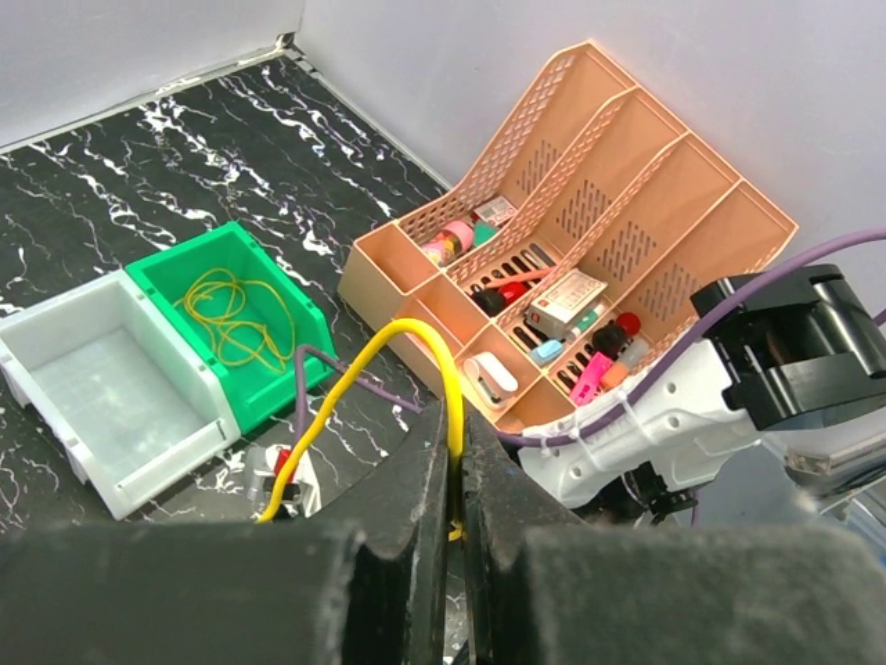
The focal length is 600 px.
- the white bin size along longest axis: 0.184m
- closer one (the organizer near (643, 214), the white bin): the white bin
